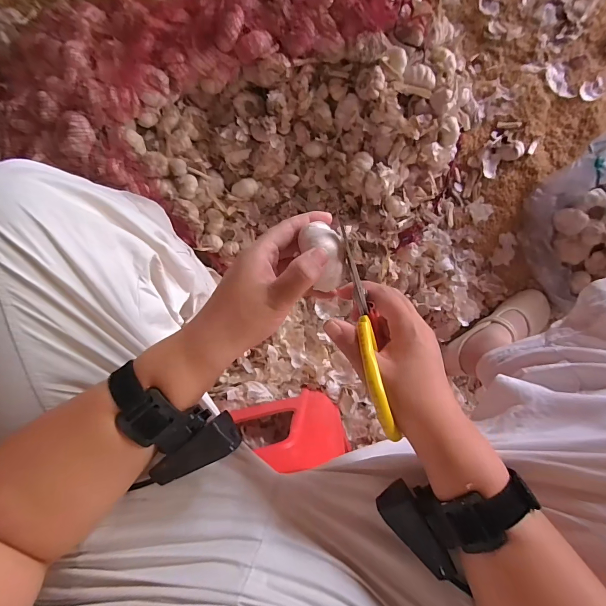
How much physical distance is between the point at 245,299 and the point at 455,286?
1.874ft

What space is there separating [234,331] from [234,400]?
0.445 m

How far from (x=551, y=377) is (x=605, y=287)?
173 millimetres

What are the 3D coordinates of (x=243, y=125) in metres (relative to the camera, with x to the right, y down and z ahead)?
(-0.109, -0.324, 0.638)

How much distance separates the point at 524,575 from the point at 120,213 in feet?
1.518

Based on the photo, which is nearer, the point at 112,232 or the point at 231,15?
the point at 112,232

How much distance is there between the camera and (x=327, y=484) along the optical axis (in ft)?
1.075

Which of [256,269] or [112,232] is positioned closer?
[256,269]

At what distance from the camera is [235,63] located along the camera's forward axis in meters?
0.607

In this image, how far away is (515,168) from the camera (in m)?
0.728

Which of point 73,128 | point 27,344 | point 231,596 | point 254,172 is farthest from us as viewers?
point 254,172

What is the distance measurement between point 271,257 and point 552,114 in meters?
0.778

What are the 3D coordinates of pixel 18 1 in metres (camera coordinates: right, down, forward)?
(-0.618, -0.653, 0.745)

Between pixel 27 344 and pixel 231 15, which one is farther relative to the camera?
pixel 231 15

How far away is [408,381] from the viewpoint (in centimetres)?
26.7

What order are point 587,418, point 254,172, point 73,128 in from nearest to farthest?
point 587,418
point 73,128
point 254,172

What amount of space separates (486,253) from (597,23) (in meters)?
0.523

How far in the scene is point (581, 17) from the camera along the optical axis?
735mm

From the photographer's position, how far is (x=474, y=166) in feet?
2.409

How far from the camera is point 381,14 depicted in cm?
61.0

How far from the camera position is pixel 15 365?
0.899ft

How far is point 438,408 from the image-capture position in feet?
0.867

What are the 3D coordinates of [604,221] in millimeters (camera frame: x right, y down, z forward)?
(573, -156, 680)
